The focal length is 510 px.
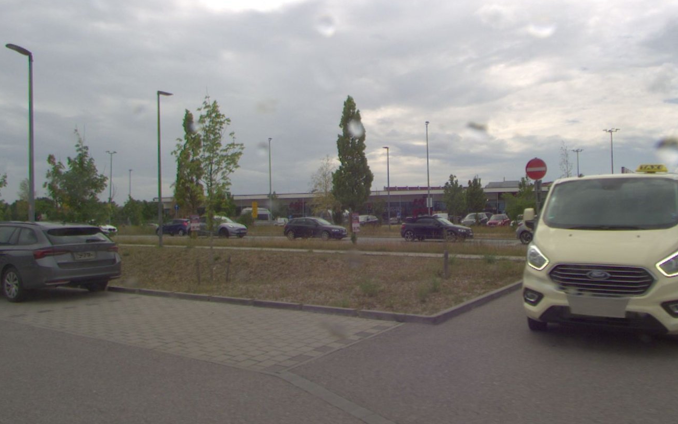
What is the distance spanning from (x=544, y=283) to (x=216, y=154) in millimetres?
12887

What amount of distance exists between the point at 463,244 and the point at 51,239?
14.6 metres

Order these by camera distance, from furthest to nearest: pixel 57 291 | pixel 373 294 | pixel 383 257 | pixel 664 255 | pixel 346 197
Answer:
pixel 346 197 → pixel 383 257 → pixel 57 291 → pixel 373 294 → pixel 664 255

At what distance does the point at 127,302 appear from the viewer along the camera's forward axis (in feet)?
32.6

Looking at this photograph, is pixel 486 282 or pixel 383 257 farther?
pixel 383 257

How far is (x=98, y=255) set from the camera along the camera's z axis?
1057 centimetres

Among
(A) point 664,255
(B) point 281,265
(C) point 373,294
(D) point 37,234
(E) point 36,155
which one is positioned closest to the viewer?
(A) point 664,255

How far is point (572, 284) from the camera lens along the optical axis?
5.45 meters

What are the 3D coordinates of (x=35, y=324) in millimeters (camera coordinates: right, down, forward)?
(-4412, 1579, 8005)

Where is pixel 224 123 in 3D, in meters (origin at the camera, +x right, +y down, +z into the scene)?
(-3.68, -2.75, 17.11)

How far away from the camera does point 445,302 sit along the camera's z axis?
28.3 ft

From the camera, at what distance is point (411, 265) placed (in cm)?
1453

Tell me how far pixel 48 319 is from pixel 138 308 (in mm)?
1263

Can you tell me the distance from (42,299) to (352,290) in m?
5.86

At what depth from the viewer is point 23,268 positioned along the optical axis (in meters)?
10.0

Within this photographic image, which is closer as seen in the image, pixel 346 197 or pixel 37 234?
pixel 37 234

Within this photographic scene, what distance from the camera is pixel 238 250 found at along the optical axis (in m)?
21.6

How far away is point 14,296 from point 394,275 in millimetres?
7684

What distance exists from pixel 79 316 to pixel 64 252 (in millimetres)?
2257

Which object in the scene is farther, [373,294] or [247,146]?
[247,146]

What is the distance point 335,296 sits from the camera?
377 inches

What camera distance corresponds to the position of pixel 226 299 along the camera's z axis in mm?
9453

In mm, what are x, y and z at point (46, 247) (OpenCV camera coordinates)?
(-5341, 632, 10060)
